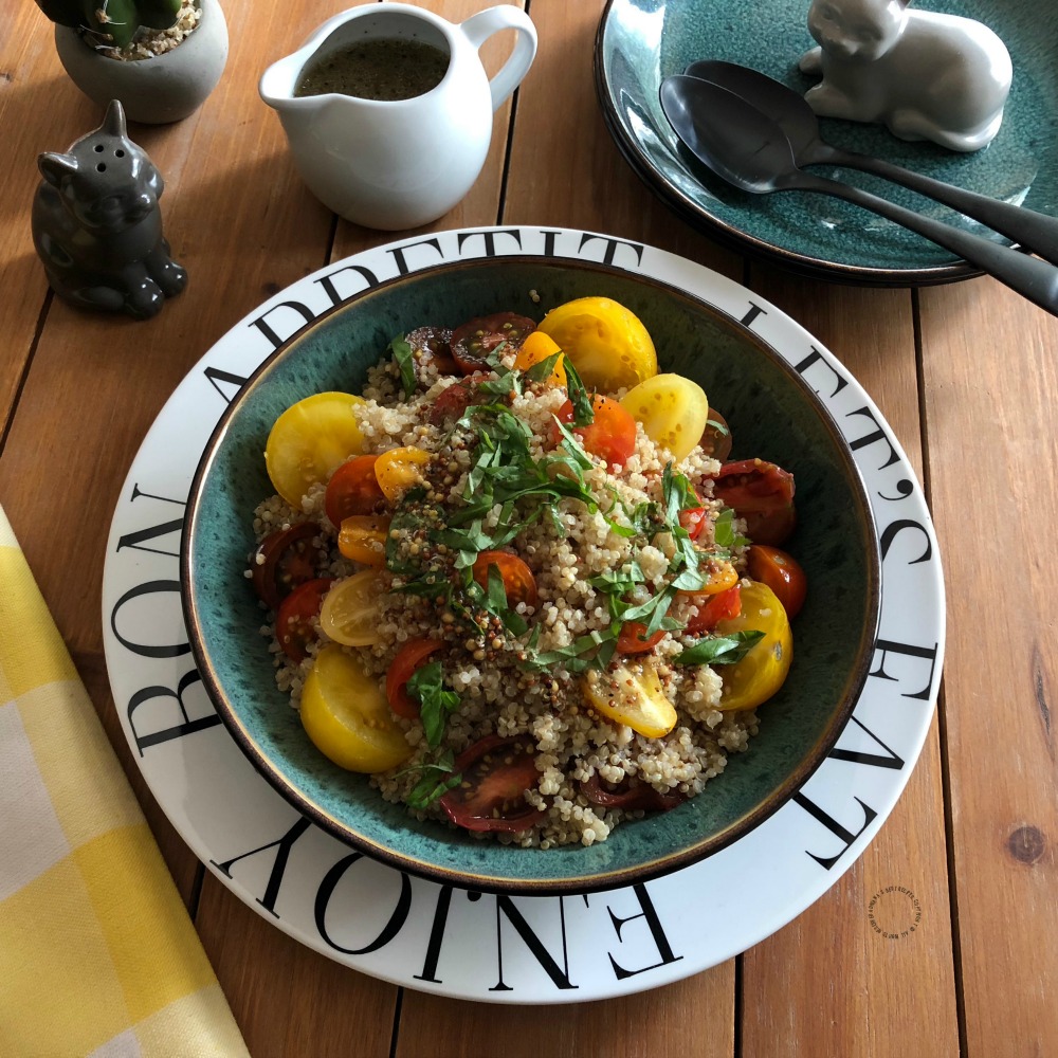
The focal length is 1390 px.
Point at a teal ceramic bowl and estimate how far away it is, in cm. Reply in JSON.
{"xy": [758, 432], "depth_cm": 48.5}
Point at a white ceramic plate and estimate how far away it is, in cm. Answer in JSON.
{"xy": [464, 919], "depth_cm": 43.2}
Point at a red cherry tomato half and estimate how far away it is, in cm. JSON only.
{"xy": [494, 786], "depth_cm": 42.7}
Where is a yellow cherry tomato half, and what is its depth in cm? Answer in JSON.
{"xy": [350, 715], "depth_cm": 43.2}
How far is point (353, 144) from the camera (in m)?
0.52
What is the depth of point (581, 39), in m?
0.63
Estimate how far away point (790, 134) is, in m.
0.57
